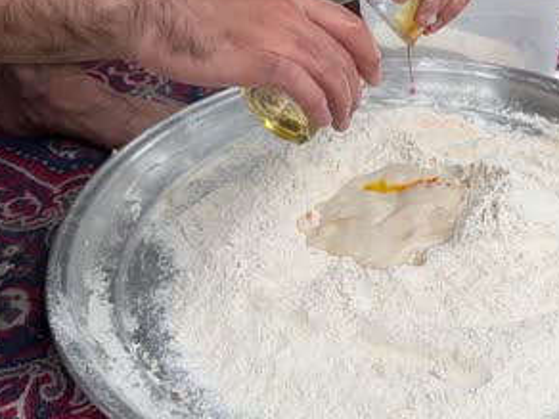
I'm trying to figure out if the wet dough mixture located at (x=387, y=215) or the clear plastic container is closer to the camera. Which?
wet dough mixture
